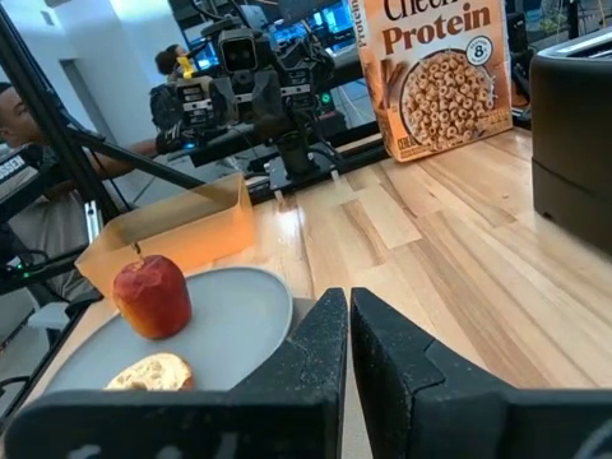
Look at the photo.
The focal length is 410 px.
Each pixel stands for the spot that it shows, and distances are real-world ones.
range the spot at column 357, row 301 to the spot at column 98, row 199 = 74.9 centimetres
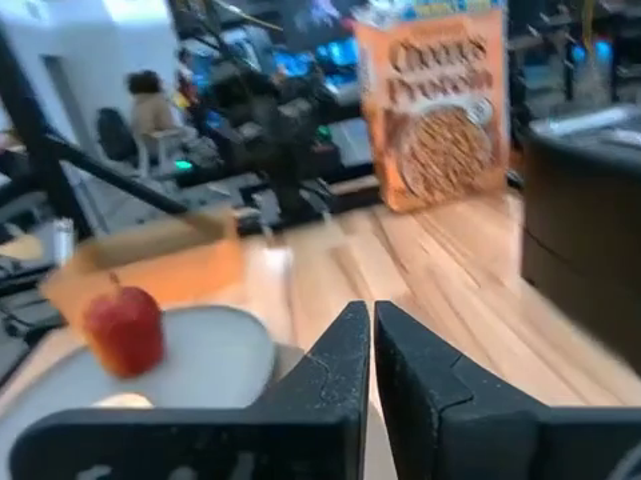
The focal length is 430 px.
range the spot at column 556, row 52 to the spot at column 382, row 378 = 487.1 centimetres
